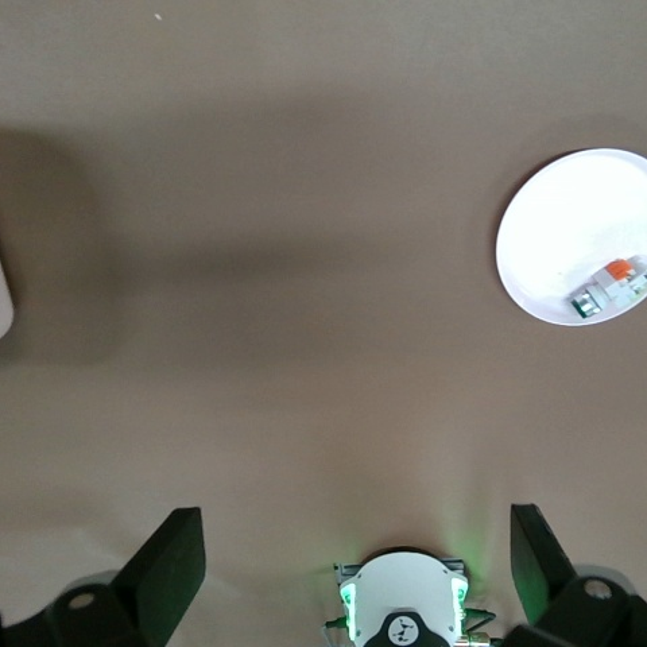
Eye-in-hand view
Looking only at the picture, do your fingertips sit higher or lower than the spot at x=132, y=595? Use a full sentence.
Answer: In the picture, the fingertips appear higher than the spot at x=132, y=595.
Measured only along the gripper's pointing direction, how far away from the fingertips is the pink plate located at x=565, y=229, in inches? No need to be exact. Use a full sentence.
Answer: Ignoring sideways offset, the pink plate located at x=565, y=229 is ahead of the fingertips along the gripper's axis by 15 in.
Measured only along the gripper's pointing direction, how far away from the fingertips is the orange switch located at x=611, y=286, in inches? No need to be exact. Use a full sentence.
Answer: Ignoring sideways offset, the orange switch located at x=611, y=286 is ahead of the fingertips along the gripper's axis by 15 in.
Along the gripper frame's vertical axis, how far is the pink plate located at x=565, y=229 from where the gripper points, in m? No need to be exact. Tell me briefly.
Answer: It's 0.11 m up in the gripper's frame.
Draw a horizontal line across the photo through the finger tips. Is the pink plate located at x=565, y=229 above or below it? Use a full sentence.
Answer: In the photo, the pink plate located at x=565, y=229 is above the finger tips.
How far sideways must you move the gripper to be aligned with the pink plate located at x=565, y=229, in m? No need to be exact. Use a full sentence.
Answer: For the fingers to line up with the pink plate located at x=565, y=229, the hand should shift 0.19 m right.
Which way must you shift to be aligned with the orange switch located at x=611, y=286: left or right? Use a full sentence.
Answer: To reach the orange switch located at x=611, y=286, the hand has to go right.
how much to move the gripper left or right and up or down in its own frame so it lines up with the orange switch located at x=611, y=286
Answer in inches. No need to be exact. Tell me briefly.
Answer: The gripper should go 9 in right and 2 in up.
